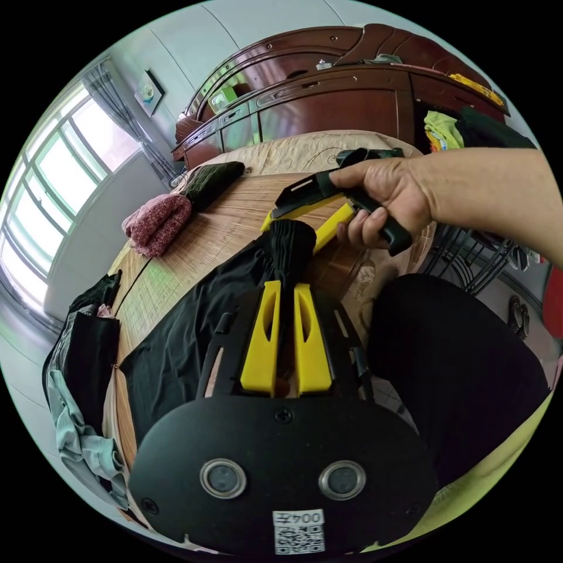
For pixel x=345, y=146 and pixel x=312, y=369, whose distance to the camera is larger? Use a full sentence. Between pixel x=345, y=146 and pixel x=312, y=369, the greater distance from the camera belongs to pixel x=345, y=146.
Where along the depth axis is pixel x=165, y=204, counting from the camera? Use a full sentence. Along the camera's viewing axis, pixel x=165, y=204 is 0.475 m out.
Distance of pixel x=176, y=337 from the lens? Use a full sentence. Pixel x=176, y=337 appears at a camera distance of 0.293 m.
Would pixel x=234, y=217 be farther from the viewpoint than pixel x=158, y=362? yes
